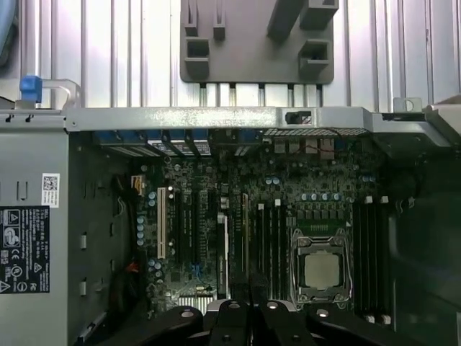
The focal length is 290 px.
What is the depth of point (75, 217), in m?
0.224
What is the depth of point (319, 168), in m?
0.363
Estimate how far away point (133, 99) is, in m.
0.380
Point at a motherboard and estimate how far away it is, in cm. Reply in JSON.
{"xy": [212, 213], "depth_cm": 36.0}
